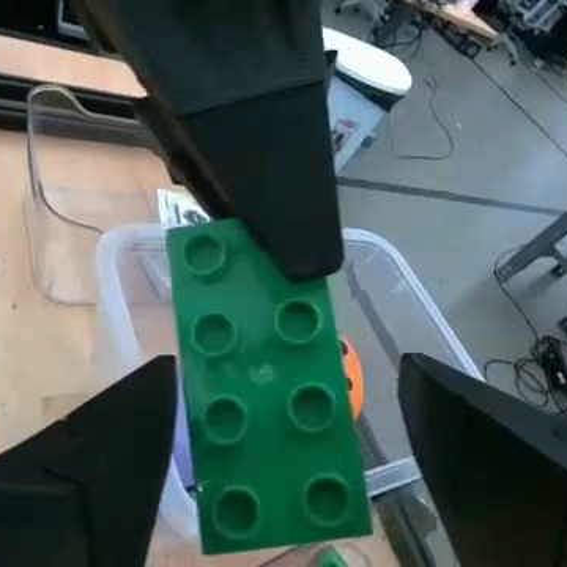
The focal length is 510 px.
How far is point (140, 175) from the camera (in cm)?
57.9
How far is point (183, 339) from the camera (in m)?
0.10
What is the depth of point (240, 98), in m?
0.10
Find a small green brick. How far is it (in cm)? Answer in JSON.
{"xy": [277, 466], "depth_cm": 9.2}
